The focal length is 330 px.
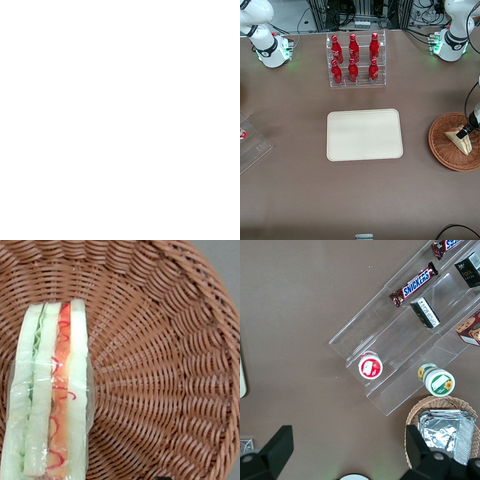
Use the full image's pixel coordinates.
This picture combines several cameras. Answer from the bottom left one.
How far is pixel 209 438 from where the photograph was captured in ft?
0.895

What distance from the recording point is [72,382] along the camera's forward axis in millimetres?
210

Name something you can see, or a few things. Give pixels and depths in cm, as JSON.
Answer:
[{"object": "reddish-brown basket", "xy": [175, 381], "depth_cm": 29.8}, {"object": "sandwich", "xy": [46, 411], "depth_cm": 19.5}]

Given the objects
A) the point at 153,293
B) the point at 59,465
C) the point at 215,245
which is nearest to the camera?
the point at 59,465

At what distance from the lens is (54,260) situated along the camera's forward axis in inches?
10.85

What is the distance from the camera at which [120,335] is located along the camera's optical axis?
28.8 cm

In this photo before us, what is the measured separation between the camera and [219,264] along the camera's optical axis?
309 millimetres

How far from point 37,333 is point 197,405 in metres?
0.150

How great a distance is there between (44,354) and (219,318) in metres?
0.129

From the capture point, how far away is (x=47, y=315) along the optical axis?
0.787ft

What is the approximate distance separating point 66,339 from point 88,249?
0.086 m

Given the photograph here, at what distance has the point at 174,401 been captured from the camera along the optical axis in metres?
0.300

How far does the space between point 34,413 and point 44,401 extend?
10 mm

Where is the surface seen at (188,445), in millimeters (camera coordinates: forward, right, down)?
(289, 59, 74)

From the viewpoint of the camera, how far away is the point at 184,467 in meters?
0.283

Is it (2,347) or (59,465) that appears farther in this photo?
(2,347)

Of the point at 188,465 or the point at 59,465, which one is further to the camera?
the point at 188,465

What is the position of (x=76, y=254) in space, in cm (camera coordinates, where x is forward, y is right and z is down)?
(27.4, -3.6, -8.7)
